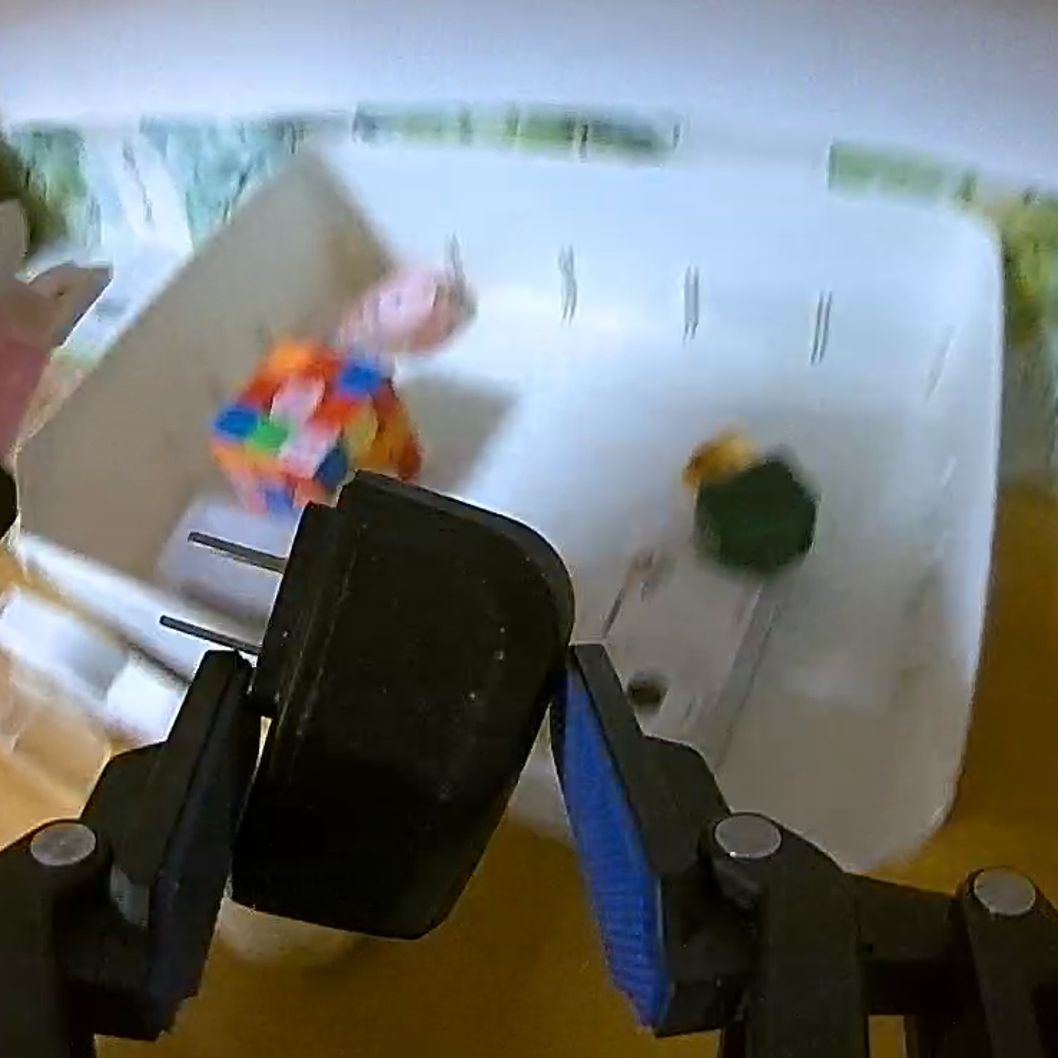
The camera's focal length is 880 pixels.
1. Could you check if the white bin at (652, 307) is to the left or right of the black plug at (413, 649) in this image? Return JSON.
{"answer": "right"}
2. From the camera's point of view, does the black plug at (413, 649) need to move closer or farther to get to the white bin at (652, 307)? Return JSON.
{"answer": "farther"}
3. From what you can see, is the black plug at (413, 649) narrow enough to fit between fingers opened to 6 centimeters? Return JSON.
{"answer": true}
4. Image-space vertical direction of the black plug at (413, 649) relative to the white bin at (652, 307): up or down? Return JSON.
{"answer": "down"}
